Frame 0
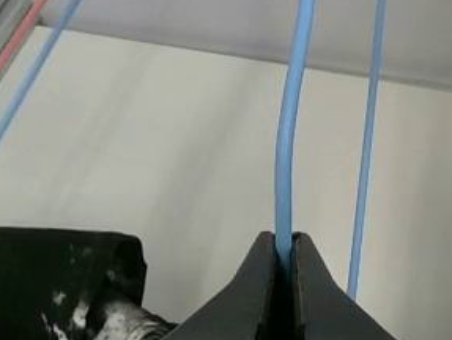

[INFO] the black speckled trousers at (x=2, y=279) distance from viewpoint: 15.1 inches
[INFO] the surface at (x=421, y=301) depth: 19.5 inches
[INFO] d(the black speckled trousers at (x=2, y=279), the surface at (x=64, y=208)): 9.2 inches
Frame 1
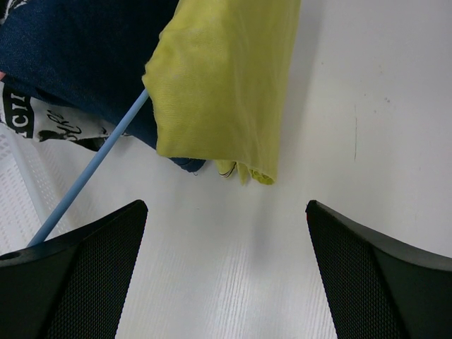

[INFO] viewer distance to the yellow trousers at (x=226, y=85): 5.9 inches
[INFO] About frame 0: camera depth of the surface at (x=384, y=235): 20.9 inches
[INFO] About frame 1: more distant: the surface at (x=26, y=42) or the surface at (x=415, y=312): the surface at (x=26, y=42)
